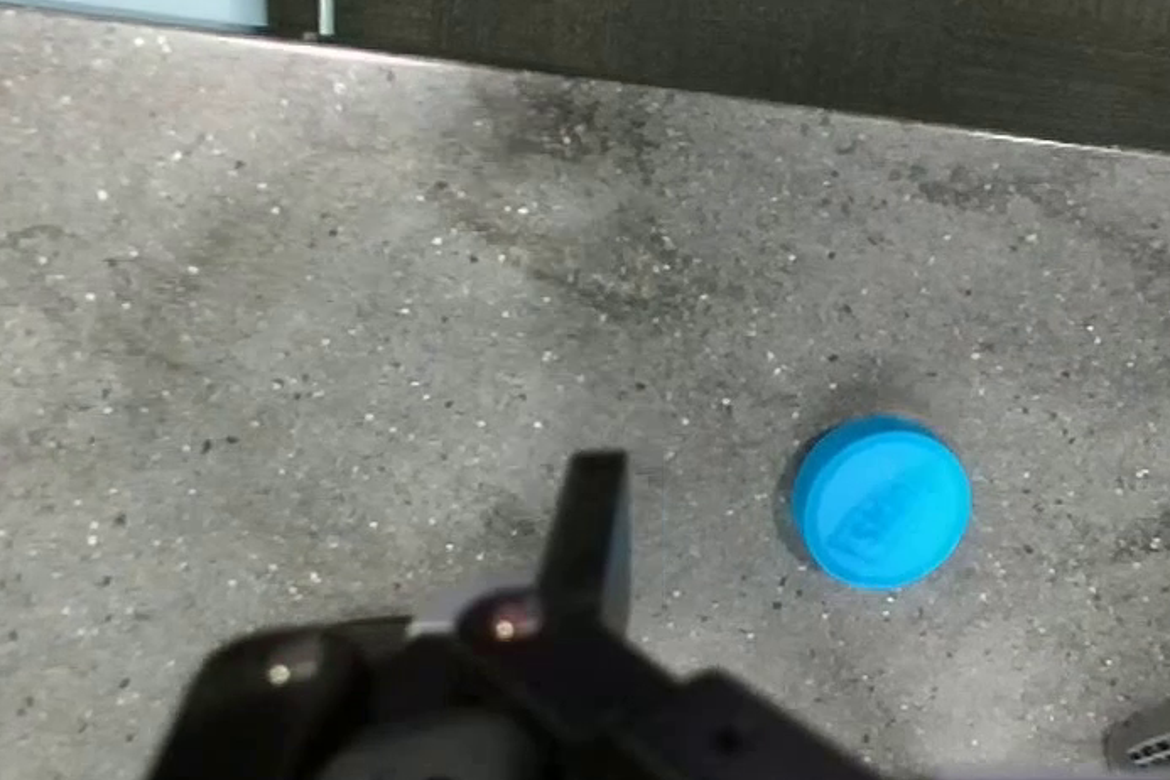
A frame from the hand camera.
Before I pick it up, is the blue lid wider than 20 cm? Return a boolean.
false
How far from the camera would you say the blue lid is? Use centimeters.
51.6 cm
